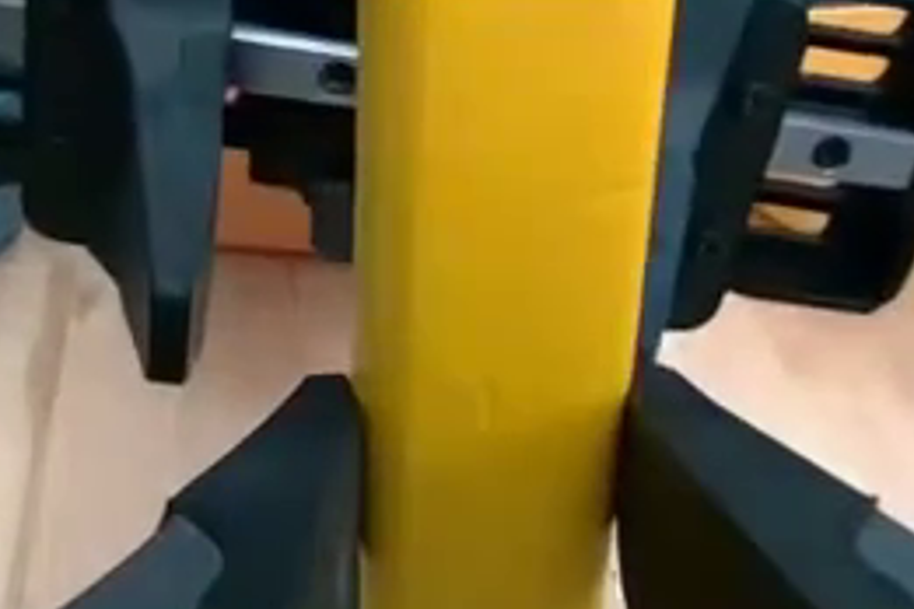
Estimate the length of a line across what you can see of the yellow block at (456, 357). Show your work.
Actual size: about 2.3 cm
Opposite edges: (354, 355), (631, 361)
Size in the image = sqrt((631 - 354)^2 + (361 - 355)^2) = 277 px
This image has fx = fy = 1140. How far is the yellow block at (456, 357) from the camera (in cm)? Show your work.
Depth = focal length * actual size / size in the image = 1140 * 2.3 / 277 = 9.5 cm
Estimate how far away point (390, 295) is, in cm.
9.3
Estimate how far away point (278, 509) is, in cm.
7.6
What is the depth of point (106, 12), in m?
0.145
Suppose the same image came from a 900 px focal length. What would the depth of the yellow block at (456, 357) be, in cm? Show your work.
Depth = focal length * actual size / size in the image = 900 * 2.3 / 277 = 7.5 cm
